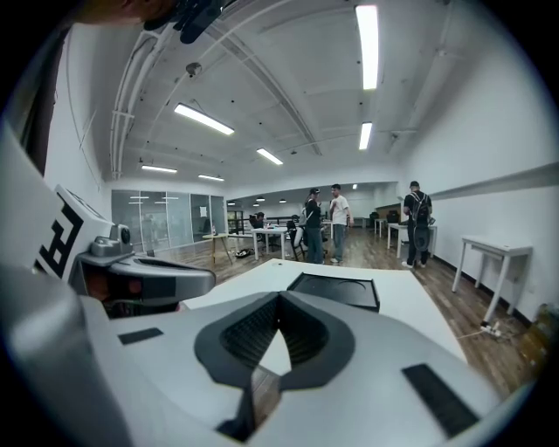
What's the camera's distance to the box located at 336,289?
A) 16 centimeters B) 70 centimeters C) 34 centimeters
C

Which one is deeper in the image, the point at 275,303 or the point at 330,170?
A) the point at 330,170 B) the point at 275,303
A

From the camera's point of view, is the point at 168,294 or the point at 178,206 farther away?
A) the point at 168,294 B) the point at 178,206
B

is the point at 271,199 closer than 300 centimeters to the camera
A) No B) Yes
A

Tell me the distance between the camera and the point at 164,162.
A) 202 centimeters B) 373 centimeters C) 688 centimeters D) 109 centimeters
B

In this picture, how far from the camera is the point at 224,141?
A) 682 centimeters B) 1363 centimeters C) 341 centimeters
C

Using depth, how far is the box located at 336,289 from the point at 168,294?
A) 17 centimeters B) 8 centimeters C) 38 centimeters D) 4 centimeters
C

